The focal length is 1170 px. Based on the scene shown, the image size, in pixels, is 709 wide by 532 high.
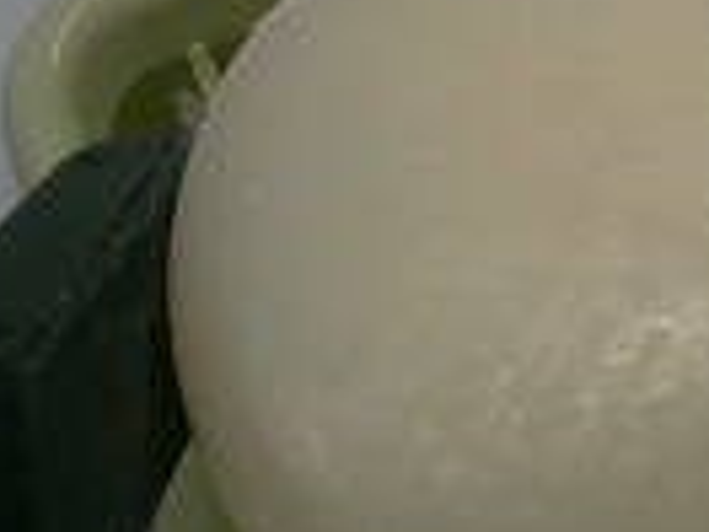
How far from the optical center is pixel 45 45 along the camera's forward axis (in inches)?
5.53

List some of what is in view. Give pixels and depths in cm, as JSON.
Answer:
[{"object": "green basket", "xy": [104, 34], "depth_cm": 14.3}]

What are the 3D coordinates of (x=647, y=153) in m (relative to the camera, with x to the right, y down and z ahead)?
(0.018, -0.007, 0.071)

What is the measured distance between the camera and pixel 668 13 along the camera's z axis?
0.243 ft

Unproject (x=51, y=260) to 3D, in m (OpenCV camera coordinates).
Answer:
(-0.019, -0.001, 0.078)

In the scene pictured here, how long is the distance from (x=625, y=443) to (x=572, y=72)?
23mm

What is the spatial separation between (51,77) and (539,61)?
8.1 cm

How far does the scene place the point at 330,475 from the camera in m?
0.071

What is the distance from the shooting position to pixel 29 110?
138 mm

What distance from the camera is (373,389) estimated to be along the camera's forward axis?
7.1 centimetres

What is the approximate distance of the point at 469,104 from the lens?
0.074m

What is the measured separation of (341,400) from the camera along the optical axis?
0.235 feet

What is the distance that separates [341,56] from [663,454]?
0.110ft

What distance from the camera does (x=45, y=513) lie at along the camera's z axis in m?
0.072

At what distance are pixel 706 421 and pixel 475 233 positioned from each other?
0.057ft
